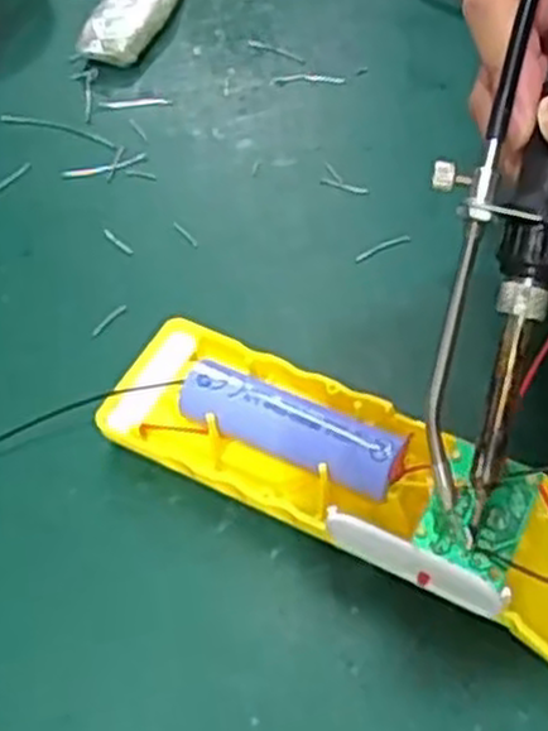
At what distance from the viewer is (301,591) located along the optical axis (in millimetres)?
275

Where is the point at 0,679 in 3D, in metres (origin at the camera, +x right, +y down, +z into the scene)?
(-0.070, 0.080, 0.268)

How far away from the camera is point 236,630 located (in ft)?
0.888

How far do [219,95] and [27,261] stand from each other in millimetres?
104

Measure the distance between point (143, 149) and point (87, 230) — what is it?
42 millimetres

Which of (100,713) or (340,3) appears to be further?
(340,3)

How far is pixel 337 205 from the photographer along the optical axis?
1.139 ft

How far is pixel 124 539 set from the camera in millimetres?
288

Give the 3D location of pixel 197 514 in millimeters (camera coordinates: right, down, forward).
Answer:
(-21, 42, 289)

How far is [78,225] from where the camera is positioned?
35.0cm

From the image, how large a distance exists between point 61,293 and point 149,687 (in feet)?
0.440

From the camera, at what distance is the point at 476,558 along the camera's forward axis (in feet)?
0.813

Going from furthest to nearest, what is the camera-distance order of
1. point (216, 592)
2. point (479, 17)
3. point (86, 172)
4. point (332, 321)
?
1. point (86, 172)
2. point (332, 321)
3. point (216, 592)
4. point (479, 17)

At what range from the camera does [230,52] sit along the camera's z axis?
0.394m

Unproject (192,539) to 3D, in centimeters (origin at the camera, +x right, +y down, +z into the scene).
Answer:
(-2.2, 4.9, 28.5)

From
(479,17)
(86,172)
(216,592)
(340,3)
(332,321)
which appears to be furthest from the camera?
(340,3)

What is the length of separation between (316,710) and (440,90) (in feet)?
0.775

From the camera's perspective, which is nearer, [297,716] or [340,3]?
[297,716]

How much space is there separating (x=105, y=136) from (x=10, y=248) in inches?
2.35

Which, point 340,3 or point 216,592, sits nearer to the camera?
point 216,592

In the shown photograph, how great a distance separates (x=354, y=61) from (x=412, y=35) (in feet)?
0.094

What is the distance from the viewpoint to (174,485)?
0.961 feet

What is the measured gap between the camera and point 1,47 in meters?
0.404
